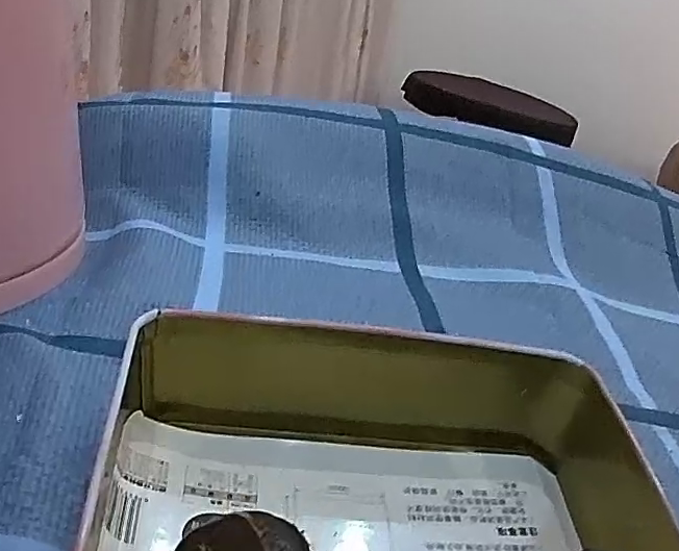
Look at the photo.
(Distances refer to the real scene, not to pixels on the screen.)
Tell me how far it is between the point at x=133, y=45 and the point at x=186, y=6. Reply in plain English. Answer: Just about 140 mm.
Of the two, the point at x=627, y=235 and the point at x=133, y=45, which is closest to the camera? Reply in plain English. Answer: the point at x=627, y=235
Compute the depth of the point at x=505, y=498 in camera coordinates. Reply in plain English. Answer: 204 mm, roughly.
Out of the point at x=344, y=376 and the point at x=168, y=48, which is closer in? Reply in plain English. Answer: The point at x=344, y=376 is closer.
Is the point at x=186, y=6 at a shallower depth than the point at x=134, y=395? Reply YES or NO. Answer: NO
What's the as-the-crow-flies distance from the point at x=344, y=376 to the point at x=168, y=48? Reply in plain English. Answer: Looks like 1276 mm.
